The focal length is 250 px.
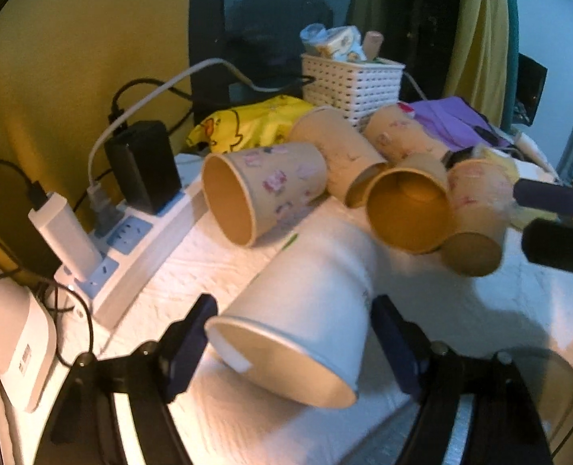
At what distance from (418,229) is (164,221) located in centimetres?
20.1

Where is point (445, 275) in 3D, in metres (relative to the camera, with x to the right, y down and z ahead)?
(0.127, 0.034, 0.166)

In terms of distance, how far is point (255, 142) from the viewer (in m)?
0.202

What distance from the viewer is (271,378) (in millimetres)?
99

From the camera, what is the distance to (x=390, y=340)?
0.282 ft

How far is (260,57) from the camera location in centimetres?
31.0

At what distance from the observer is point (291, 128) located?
8.40 inches

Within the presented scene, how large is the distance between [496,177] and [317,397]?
0.208 metres

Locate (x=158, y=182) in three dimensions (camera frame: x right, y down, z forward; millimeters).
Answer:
(-98, -38, 168)

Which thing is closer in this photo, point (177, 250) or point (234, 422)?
point (234, 422)

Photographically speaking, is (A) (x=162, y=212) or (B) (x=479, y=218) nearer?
(B) (x=479, y=218)

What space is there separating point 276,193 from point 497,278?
0.206m

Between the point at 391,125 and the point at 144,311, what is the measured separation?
27.8 cm

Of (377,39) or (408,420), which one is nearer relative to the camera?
(408,420)

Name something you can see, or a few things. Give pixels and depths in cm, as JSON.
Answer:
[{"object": "yellow bag", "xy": [253, 124], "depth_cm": 20.0}, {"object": "power strip", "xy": [132, 240], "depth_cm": 15.9}, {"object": "white paper cup", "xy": [302, 317], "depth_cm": 7.8}]

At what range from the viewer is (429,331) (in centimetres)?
13.6

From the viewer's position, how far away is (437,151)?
0.199 metres

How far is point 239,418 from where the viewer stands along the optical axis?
0.105 meters
